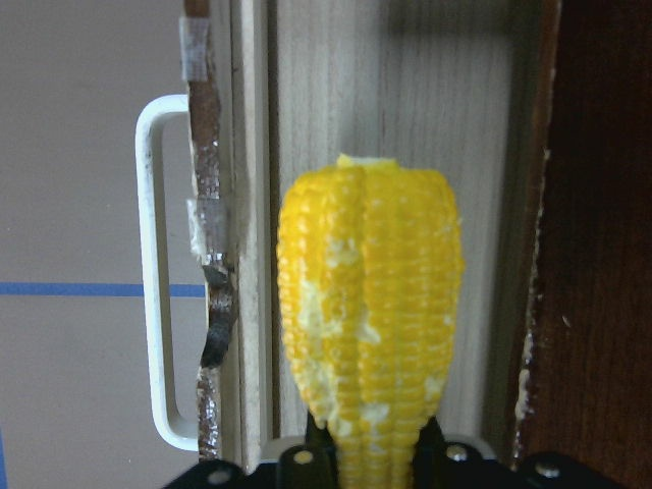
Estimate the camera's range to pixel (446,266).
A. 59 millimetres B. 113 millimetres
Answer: B. 113 millimetres
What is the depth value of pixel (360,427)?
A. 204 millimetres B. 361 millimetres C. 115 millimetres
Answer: C. 115 millimetres
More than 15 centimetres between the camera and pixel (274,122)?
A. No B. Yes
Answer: B. Yes
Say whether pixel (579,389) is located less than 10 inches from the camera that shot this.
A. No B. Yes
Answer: B. Yes
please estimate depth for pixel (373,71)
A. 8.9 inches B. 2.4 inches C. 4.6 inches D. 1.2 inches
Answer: A. 8.9 inches
